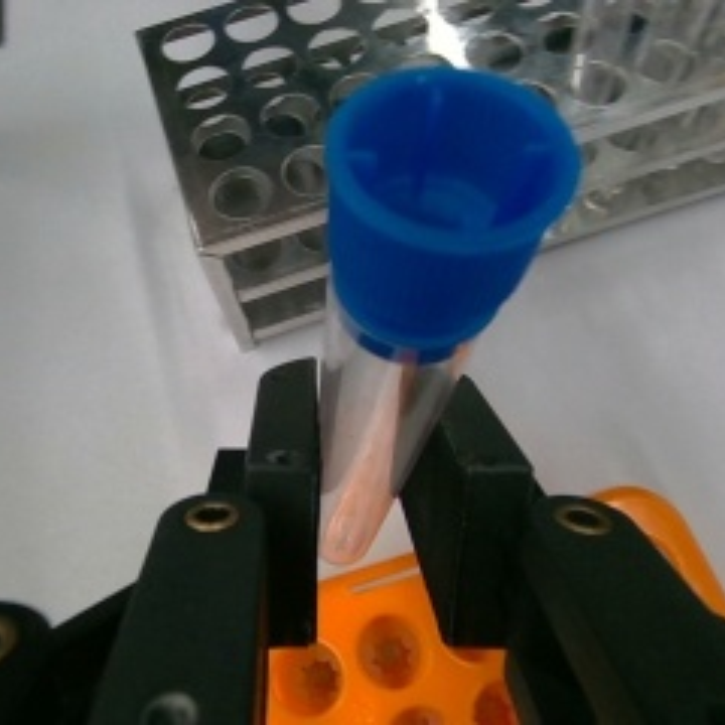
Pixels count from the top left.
- distance between the blue cap near x=451, y=152 and the metal rack near x=708, y=92: 202 mm
- the blue cap width: 15 mm
